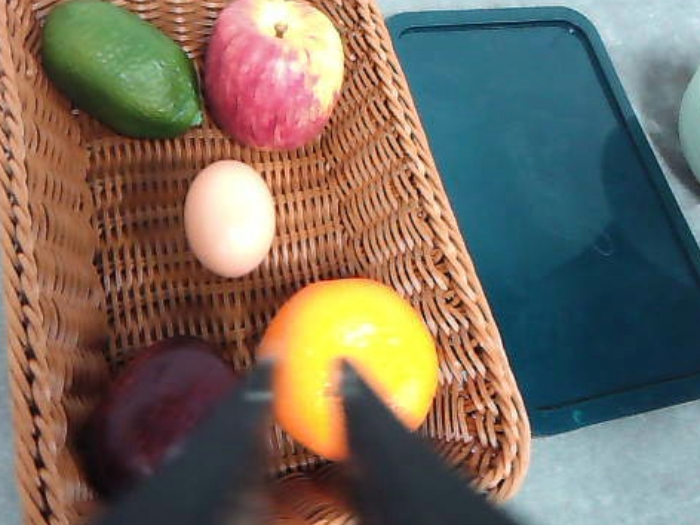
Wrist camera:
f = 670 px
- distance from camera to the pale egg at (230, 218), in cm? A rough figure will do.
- I'd estimate 31 centimeters.
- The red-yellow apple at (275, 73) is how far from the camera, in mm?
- 314 millimeters from the camera.
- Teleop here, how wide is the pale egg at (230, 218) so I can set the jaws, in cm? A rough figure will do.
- My estimate is 4 centimeters.
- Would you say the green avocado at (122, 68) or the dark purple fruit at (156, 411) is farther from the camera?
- The farther one is the green avocado.
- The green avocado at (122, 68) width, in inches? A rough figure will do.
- 2 inches wide.
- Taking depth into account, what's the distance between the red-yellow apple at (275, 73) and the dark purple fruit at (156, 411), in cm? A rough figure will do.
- roughly 16 centimeters
